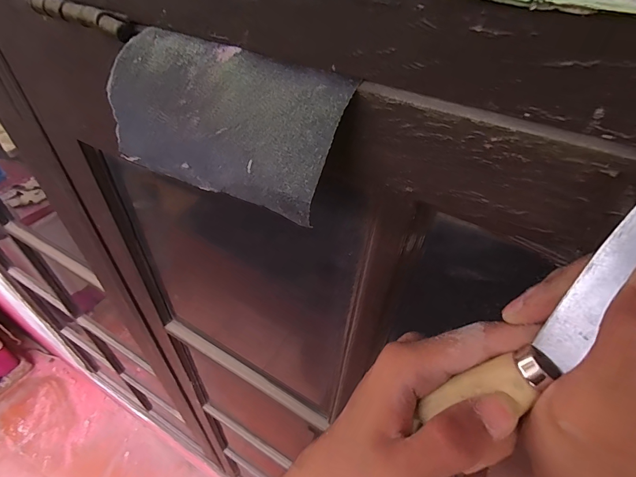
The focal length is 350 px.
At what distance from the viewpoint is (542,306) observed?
5.50 inches

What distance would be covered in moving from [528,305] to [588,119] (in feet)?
0.24

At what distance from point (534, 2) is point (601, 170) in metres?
0.07

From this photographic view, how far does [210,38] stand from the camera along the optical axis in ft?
0.63

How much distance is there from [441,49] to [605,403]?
0.444 feet

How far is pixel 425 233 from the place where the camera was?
0.21m

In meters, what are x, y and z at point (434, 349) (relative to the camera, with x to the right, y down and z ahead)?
(0.054, 0.051, 0.161)

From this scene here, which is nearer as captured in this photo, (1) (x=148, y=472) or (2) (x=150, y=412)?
(2) (x=150, y=412)

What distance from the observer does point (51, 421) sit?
6.762ft

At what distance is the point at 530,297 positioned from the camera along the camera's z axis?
144 millimetres

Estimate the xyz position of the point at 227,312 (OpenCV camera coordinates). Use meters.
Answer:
(-0.177, 0.145, 0.684)

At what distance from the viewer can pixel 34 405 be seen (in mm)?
2100

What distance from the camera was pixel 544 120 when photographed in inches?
5.34

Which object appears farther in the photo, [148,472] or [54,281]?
[148,472]

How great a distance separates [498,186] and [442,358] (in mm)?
81

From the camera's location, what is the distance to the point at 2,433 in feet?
6.66

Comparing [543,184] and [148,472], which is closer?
[543,184]

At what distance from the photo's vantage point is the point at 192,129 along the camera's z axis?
184 mm

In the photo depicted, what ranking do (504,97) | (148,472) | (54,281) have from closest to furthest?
1. (504,97)
2. (54,281)
3. (148,472)

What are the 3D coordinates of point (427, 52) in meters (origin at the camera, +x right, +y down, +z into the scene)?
(0.044, -0.075, 0.141)

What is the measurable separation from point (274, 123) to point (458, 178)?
3.63 inches

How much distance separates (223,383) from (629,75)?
89.2 centimetres

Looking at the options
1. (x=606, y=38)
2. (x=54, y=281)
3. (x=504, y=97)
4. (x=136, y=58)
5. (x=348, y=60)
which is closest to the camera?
(x=606, y=38)
